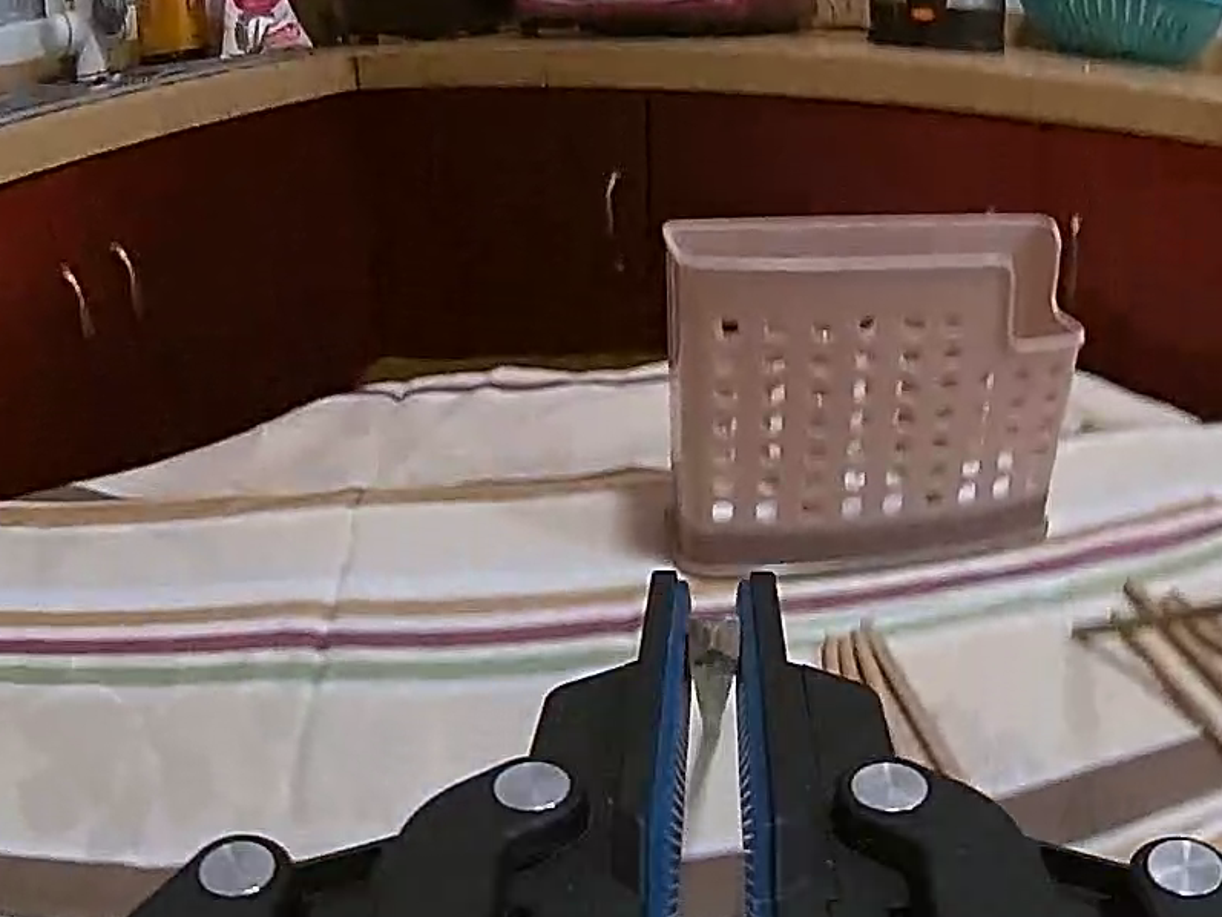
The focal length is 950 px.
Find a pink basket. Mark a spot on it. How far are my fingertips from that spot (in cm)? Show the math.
Where the fingertips would meet: at (713, 619), depth ~ 13.1 cm
Pink basket: at (870, 381), depth ~ 38.6 cm
Ahead = object depth - fingertip depth = 38.6 - 13.1 = 25.5 cm
Right of the fingertips ~ 6.4 cm
Down from the fingertips ~ -3.1 cm
Total distance = sqrt(ahead**2 + right**2 + down**2) = sqrt(25.5**2 + 6.4**2 + (-3.1)**2) = 26.5 cm
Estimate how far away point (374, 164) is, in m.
1.005
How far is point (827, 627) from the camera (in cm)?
38.3
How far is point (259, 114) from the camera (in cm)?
84.0
